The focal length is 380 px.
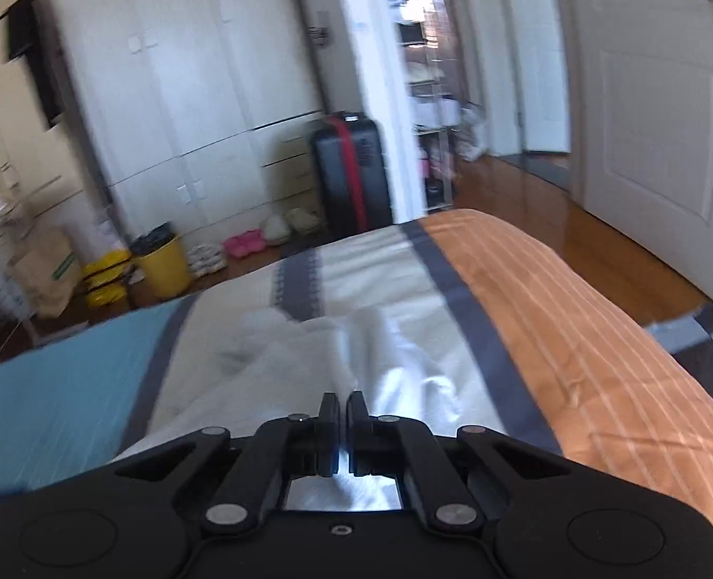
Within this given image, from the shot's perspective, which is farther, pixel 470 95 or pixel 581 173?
pixel 470 95

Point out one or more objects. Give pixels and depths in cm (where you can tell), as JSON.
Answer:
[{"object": "white door", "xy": [660, 135]}, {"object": "grey cloth", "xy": [284, 365]}, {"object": "orange striped panel", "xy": [581, 344], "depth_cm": 31.6}]

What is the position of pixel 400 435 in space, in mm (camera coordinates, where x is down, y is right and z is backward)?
(34, 11, -87)

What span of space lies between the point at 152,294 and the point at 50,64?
1.11 m

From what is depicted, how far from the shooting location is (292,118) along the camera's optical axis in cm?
170.0

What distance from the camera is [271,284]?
48.2 cm

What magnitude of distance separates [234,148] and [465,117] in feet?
4.59

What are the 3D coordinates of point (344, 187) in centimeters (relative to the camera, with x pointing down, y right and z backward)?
(-29.2, -3.3, -108.7)

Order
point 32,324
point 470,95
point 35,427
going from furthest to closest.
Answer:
1. point 470,95
2. point 32,324
3. point 35,427

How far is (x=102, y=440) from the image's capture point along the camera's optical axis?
0.32 m

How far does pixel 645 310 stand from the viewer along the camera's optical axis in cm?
93.0

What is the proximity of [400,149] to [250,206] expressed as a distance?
0.84m

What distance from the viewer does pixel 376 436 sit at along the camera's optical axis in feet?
0.31

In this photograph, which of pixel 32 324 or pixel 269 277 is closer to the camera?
pixel 269 277

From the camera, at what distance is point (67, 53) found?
3.719 feet

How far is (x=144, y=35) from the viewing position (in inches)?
50.04

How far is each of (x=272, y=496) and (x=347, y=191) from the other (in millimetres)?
1078

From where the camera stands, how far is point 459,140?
90.85 inches
